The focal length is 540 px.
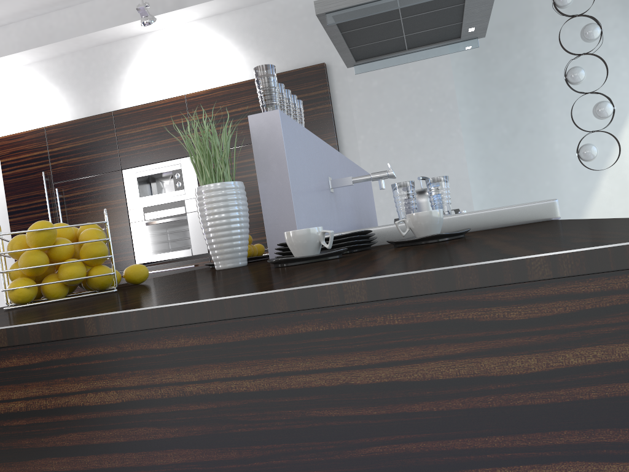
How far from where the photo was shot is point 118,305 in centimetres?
64

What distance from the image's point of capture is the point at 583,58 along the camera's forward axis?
17.5ft

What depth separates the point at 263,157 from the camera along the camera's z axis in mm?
1637

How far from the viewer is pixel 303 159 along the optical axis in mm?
1841

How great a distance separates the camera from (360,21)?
296 cm

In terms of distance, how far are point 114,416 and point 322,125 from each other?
15.1 ft

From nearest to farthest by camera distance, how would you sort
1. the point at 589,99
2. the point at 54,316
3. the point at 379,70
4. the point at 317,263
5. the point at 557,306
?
the point at 557,306 < the point at 54,316 < the point at 317,263 < the point at 379,70 < the point at 589,99

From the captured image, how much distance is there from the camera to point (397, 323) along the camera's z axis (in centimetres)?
48

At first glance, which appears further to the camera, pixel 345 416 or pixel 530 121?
pixel 530 121

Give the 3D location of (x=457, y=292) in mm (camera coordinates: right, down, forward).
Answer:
(123, 49, 467)

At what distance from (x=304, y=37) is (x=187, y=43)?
1.19 m

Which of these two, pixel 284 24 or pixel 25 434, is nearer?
pixel 25 434

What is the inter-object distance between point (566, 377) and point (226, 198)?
1.21 metres

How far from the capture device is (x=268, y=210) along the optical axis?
164 cm

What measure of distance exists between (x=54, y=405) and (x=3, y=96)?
6310mm

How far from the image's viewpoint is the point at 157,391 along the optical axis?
53 centimetres

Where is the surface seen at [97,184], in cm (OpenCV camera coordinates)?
(-219, -52, 552)

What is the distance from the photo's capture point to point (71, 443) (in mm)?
555

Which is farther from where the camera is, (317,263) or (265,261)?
(265,261)

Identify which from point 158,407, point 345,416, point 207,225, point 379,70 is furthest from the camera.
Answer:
point 379,70

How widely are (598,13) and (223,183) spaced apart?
5221mm

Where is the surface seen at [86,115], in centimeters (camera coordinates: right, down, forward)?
(-235, -124, 561)

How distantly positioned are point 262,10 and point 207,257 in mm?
2406
